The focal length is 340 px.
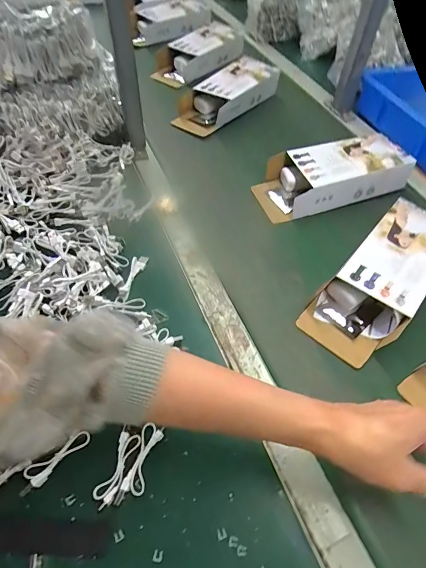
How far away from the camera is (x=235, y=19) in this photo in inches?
43.51

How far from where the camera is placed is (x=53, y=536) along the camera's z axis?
30.8 centimetres

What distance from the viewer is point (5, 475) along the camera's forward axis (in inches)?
12.84

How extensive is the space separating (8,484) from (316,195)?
0.529 metres

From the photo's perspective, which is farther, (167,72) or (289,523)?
(167,72)

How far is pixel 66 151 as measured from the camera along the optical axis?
563mm

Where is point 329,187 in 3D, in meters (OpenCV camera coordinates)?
(0.182, -0.151, 0.538)

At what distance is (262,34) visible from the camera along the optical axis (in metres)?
0.909

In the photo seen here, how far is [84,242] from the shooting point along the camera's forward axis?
1.591 feet

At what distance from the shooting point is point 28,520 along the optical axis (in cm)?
31.5

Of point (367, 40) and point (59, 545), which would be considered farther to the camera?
point (367, 40)

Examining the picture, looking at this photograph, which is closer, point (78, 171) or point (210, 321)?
point (210, 321)

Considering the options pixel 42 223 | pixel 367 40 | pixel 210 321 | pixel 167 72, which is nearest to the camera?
pixel 210 321

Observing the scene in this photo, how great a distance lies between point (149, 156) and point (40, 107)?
0.188 m

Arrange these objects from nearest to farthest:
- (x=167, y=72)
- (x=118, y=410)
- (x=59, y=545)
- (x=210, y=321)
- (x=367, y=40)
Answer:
(x=118, y=410)
(x=59, y=545)
(x=210, y=321)
(x=367, y=40)
(x=167, y=72)

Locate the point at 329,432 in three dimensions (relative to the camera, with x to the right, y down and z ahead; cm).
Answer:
(8.7, 11.1, 25.7)

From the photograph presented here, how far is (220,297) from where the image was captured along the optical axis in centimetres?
46.4

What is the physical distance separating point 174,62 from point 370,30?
1.382 ft

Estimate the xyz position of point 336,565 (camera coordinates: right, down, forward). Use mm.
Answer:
(108, 247, 301)

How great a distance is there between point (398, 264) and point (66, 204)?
48.0cm

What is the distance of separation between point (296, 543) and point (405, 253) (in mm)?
356

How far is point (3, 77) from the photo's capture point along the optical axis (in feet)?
1.751

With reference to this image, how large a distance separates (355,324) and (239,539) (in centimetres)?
27.4
